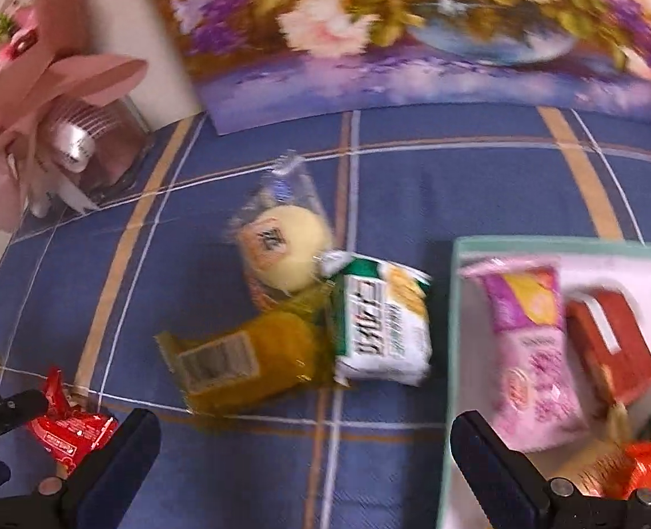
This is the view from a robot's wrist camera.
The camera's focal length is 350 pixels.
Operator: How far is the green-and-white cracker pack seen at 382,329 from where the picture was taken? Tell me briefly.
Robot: Depth: 16.8 centimeters.
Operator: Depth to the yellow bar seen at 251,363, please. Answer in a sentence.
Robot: It's roughly 16.6 centimeters from the lens.
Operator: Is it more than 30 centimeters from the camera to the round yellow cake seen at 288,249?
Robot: No.
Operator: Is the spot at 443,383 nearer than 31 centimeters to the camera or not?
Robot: Yes.
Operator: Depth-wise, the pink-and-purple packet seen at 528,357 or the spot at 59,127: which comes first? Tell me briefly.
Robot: The pink-and-purple packet seen at 528,357, I think.
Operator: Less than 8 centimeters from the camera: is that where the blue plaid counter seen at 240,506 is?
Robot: No.
